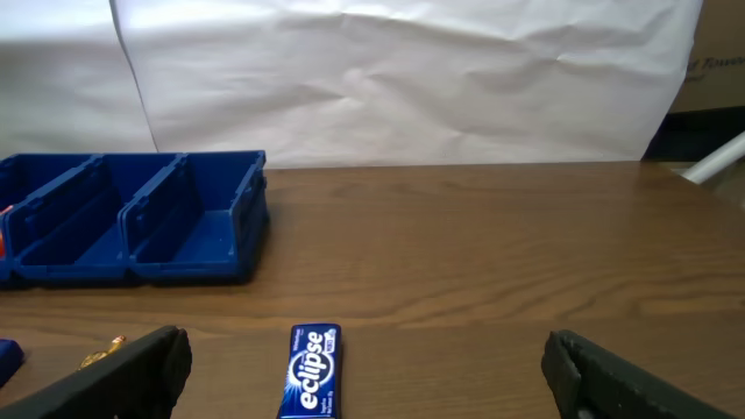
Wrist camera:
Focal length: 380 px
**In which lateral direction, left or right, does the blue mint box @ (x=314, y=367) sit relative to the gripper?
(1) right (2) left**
(2)

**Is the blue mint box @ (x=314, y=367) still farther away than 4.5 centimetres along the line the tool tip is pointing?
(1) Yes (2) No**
(1)

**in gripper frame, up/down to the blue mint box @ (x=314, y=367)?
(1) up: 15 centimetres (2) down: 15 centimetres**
(2)

